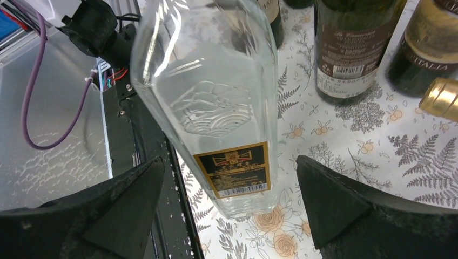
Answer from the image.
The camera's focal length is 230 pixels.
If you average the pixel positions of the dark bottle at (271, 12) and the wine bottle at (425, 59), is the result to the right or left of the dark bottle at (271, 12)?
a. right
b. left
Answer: a
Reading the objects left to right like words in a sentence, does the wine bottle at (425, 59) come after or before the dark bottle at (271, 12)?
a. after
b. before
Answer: a
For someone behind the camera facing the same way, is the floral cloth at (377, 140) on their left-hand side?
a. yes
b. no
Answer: b
